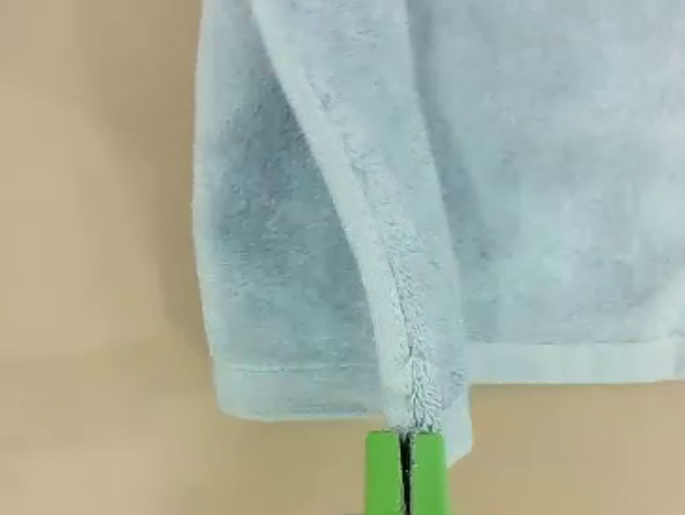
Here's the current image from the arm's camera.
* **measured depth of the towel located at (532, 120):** 21.7 centimetres
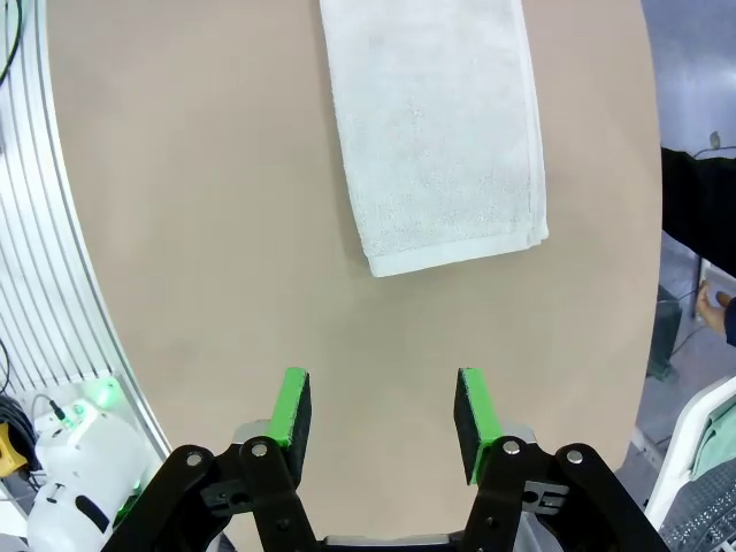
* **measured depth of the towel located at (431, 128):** 33.2 centimetres
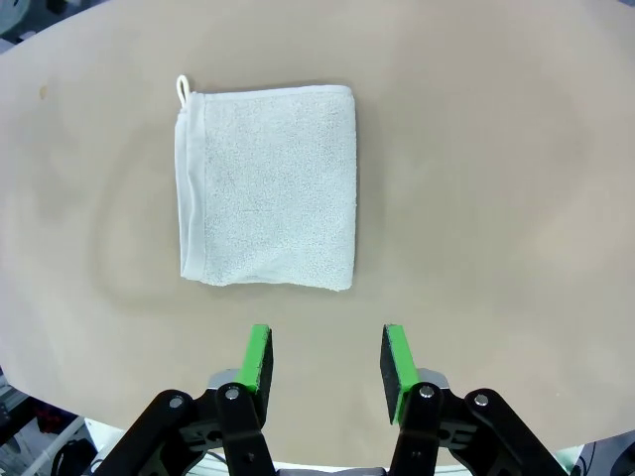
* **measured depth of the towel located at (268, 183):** 33.7 centimetres
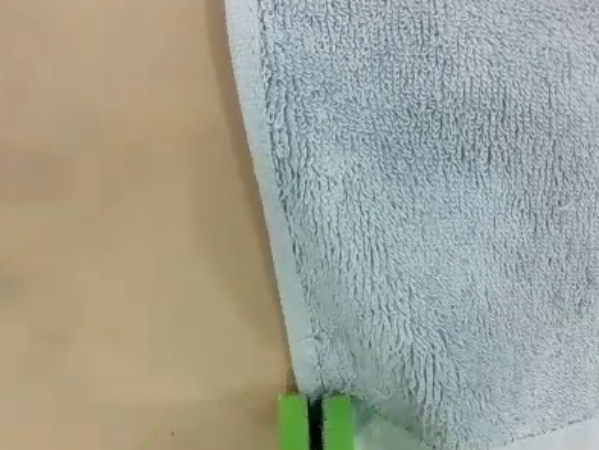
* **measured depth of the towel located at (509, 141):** 12.7 centimetres
